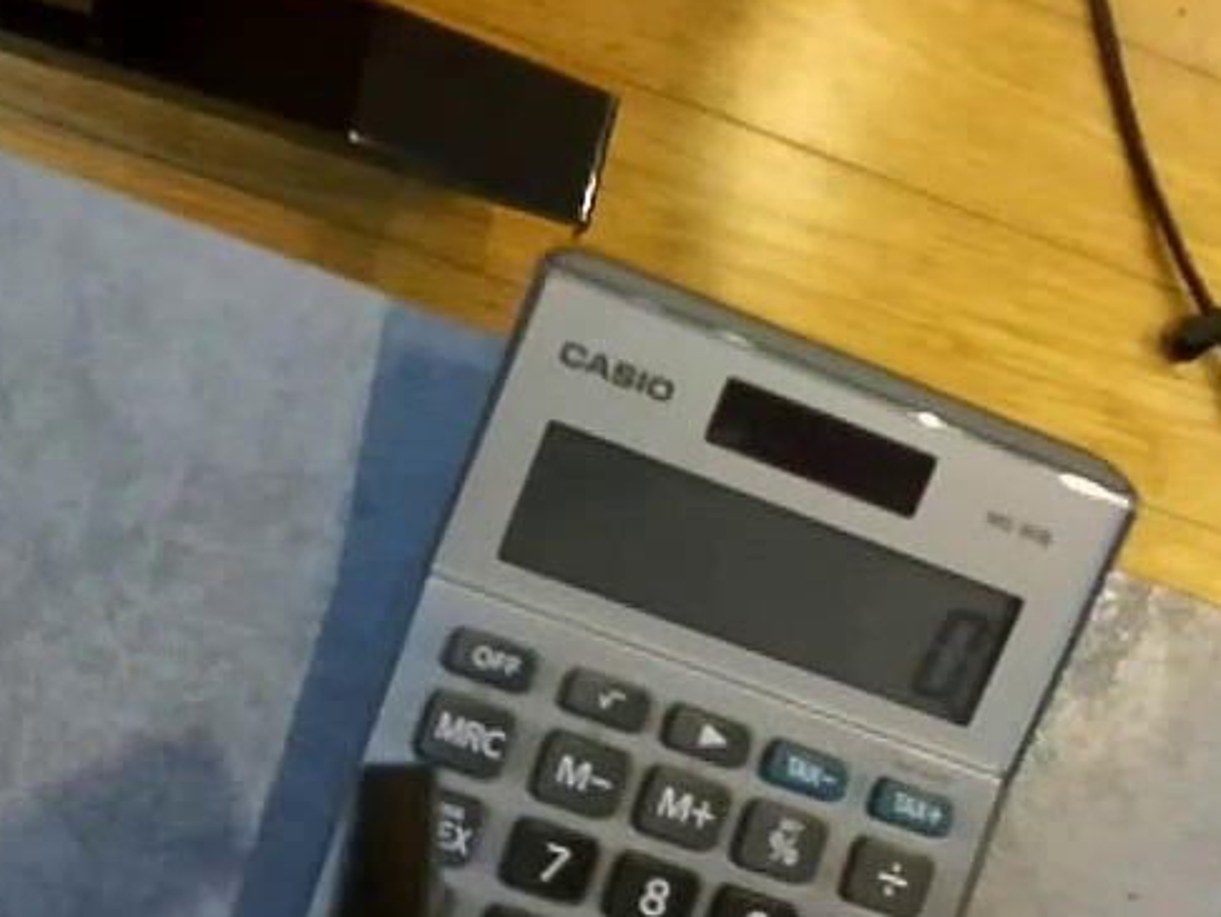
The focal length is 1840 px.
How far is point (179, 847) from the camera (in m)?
0.28
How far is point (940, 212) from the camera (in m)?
1.19
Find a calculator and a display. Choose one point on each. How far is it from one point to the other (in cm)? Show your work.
Calculator: at (770, 561), depth ≈ 28.9 cm
Display: at (636, 531), depth ≈ 28.4 cm
Difference across the image ≈ 2.2 cm
Depth difference = 28.9 − 28.4 = 0.5 cm
Distance = √(difference across the image² + depth difference²) = √(2.2² + 0.5²) = 2.3 cm
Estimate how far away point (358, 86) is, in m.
1.02
